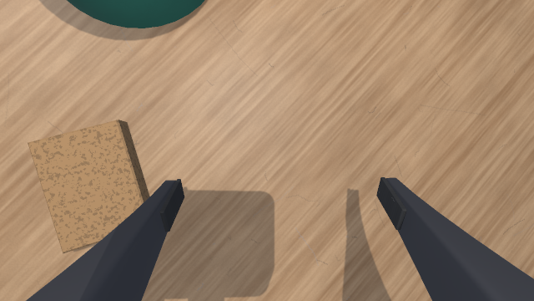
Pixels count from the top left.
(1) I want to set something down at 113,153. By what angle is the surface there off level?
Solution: 0 degrees
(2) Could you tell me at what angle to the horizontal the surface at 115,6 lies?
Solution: 90 degrees
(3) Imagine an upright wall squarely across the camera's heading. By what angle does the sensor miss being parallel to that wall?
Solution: 82 degrees
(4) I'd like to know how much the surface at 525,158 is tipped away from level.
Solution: 0 degrees
